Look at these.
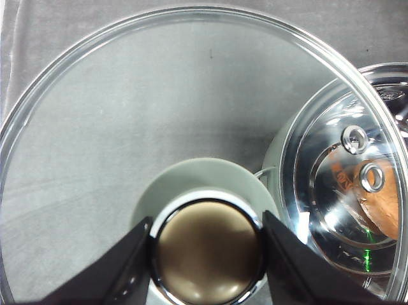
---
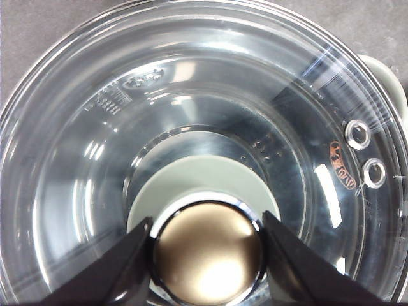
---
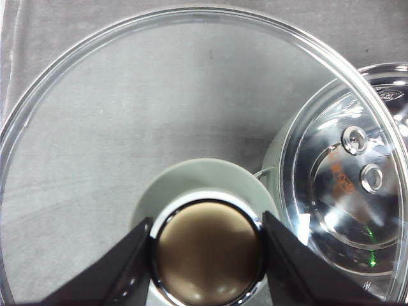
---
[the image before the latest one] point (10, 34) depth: 29.5 cm
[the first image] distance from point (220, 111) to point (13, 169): 32.4 cm
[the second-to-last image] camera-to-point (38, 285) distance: 17.4 cm
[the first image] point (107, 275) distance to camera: 6.5 cm
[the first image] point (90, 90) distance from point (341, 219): 41.0 cm
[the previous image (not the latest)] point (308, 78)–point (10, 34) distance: 30.1 cm
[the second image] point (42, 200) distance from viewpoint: 18.5 cm
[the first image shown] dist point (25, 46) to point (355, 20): 54.1 cm
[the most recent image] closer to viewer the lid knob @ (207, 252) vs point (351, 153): The lid knob @ (207, 252)
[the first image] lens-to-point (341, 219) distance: 35.5 cm
